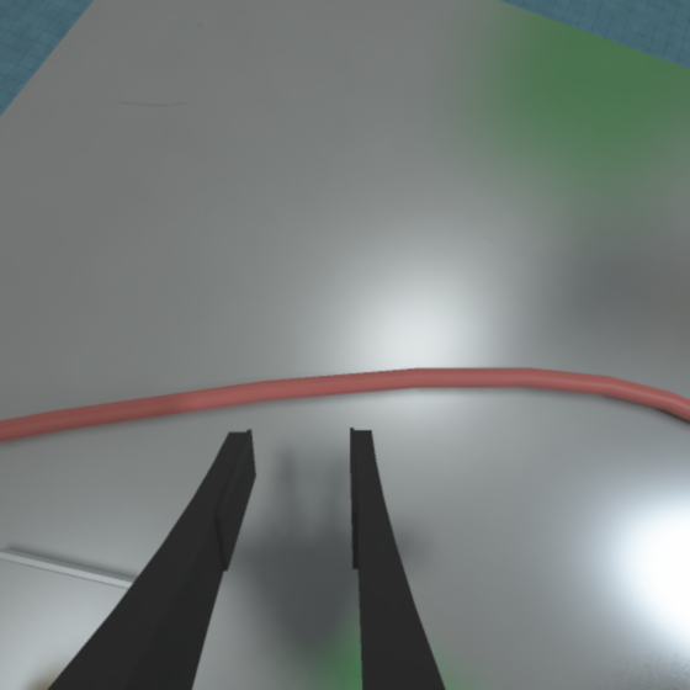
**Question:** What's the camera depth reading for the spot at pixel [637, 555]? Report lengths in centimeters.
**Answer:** 13.8 cm

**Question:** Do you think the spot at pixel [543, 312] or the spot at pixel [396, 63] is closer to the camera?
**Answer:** the spot at pixel [543, 312]

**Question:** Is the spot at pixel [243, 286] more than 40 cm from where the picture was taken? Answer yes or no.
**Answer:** no

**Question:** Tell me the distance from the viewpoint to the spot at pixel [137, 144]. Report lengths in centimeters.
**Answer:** 17.0 cm

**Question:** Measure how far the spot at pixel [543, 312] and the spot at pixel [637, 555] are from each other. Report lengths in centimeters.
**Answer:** 8.3 cm

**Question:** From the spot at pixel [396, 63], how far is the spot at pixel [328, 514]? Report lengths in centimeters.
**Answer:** 18.2 cm

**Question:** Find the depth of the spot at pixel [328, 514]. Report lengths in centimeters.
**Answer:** 13.8 cm

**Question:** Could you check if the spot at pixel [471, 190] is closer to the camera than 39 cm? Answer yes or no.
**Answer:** yes

